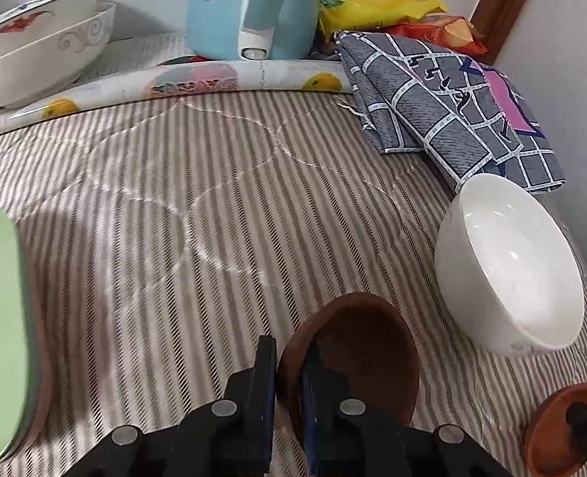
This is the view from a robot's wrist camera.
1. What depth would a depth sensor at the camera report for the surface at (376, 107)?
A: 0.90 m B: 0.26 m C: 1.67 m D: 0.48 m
B
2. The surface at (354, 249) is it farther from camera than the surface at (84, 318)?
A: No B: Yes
B
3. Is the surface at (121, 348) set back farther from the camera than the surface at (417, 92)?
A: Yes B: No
B
